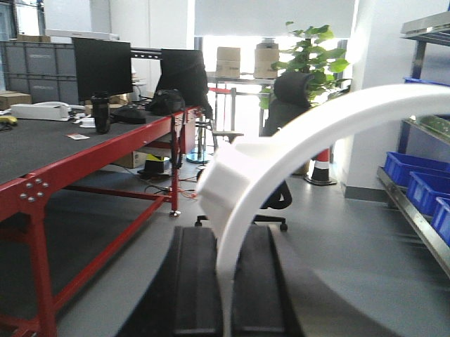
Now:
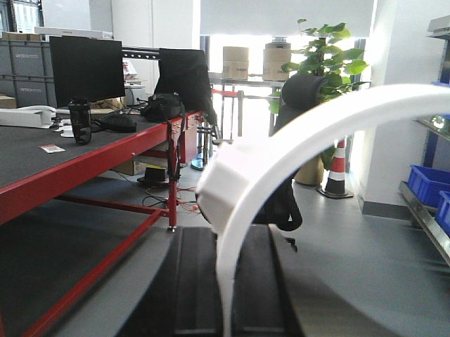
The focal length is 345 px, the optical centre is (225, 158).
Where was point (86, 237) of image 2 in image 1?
[97, 221]
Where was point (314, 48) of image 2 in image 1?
[301, 48]
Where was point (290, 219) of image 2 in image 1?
[281, 199]
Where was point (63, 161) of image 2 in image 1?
[91, 145]
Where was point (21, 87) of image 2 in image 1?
[34, 85]
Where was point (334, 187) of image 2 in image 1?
[319, 175]
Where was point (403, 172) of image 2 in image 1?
[380, 159]
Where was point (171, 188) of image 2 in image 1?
[174, 175]
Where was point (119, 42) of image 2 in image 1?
[128, 43]
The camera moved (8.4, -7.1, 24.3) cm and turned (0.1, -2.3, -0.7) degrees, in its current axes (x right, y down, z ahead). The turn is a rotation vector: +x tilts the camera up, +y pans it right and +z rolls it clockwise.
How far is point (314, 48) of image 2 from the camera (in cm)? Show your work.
Same point in image 1: (301, 48)
Lens distortion: small
Without the rotation = (301, 48) rotated by (-0.1, 2.3, 0.7) degrees = (317, 49)
Parallax in x = 317 - 314 = 3 px, too small to triangulate
Depth ≈ 290.9 cm
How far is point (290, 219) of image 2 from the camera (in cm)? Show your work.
Same point in image 1: (281, 199)
Lens distortion: small
Without the rotation = (281, 199) rotated by (-0.1, 2.3, 0.7) degrees = (295, 201)
Parallax in y = 201 - 219 = -18 px
Pixels from centre = 201 - 158 = 43 px
Depth = (focal length · move down - pixels from centre · move ahead) / parallax = (345 · (-7.1) - 43 · 24.3) / (-18) = (-2449.5 - 1044.9) / (-18) = -3494.4 / (-18) = 194.1 cm
